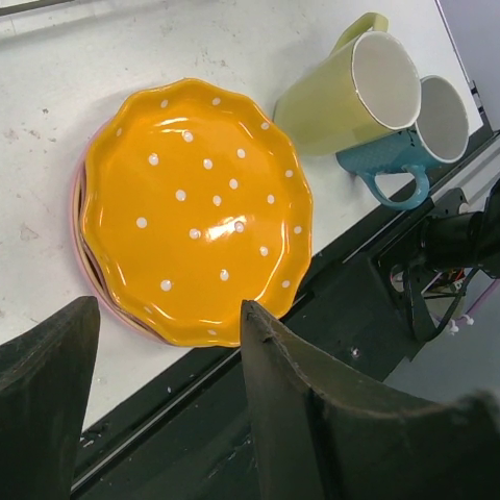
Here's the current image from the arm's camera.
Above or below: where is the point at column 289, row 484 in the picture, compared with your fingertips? In the picture, the point at column 289, row 484 is below the fingertips.
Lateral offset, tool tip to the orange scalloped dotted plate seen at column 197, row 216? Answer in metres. Maybe 0.013 m right.
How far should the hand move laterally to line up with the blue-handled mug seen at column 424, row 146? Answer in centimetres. Maybe 21.2 cm right.
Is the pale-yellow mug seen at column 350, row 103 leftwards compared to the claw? no
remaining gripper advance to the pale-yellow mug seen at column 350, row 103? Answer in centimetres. 23.3 cm in the pointing direction.
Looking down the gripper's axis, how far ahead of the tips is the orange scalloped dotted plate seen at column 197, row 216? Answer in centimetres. Roughly 15.6 cm.
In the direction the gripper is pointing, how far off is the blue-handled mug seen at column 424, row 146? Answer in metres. Still 0.242 m.
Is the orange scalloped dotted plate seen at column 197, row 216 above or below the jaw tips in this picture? In the picture, the orange scalloped dotted plate seen at column 197, row 216 is above the jaw tips.
